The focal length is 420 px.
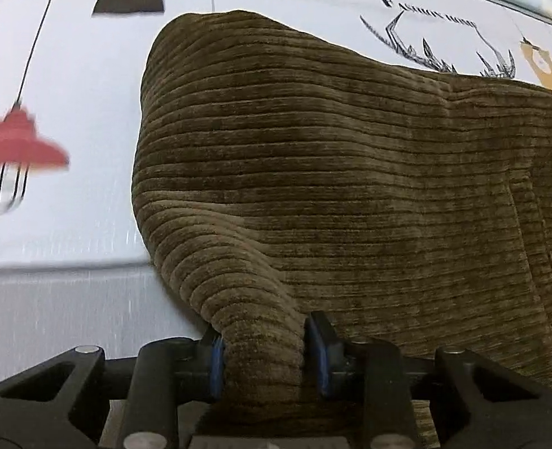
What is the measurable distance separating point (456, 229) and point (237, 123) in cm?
11.1

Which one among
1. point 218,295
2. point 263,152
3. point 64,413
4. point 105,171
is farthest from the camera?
point 105,171

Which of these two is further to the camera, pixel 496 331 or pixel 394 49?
pixel 394 49

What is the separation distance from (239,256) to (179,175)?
4.3 centimetres

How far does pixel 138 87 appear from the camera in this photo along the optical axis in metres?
0.25

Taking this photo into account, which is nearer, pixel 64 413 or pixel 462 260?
pixel 64 413

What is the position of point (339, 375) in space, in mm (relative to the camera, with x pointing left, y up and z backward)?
(-16, -37, -99)

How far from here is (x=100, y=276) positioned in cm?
19.8

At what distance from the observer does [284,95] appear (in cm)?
16.4

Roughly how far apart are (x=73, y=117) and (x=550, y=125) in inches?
11.23

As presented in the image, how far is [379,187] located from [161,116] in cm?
9.7

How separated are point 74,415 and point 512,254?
0.656ft

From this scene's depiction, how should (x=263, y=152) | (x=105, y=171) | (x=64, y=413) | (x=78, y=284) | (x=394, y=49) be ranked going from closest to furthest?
(x=64, y=413), (x=263, y=152), (x=78, y=284), (x=105, y=171), (x=394, y=49)

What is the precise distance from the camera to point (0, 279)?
18.2 centimetres

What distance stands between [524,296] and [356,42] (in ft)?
0.80

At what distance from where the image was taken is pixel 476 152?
0.635 feet

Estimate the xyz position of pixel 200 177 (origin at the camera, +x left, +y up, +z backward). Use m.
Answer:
(0.030, 0.018, -0.163)

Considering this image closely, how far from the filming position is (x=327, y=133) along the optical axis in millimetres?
166

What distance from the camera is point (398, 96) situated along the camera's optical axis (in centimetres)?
18.1

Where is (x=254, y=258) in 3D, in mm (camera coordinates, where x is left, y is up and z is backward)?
(8, -12, -151)

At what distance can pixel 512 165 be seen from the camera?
19.8 cm

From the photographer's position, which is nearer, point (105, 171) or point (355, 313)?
point (355, 313)

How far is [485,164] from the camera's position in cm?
19.4
